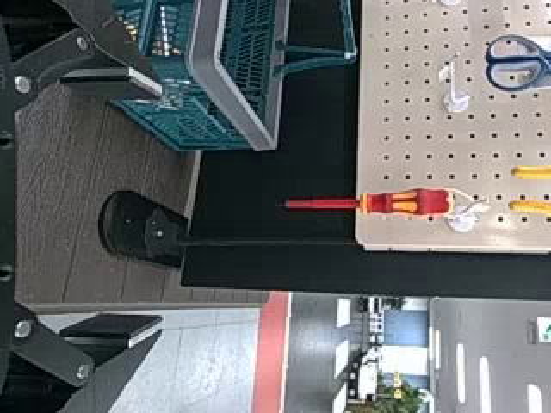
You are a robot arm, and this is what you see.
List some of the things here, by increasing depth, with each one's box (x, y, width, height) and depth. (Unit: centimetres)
- red screwdriver: [284, 188, 171, 29], 40.0 cm
- white pegboard hook: [446, 188, 45, 44], 46.6 cm
- teal plastic basket: [114, 0, 162, 151], 47.8 cm
- white pegboard hook: [439, 53, 33, 61], 51.3 cm
- green plant: [384, 296, 22, 14], 419.4 cm

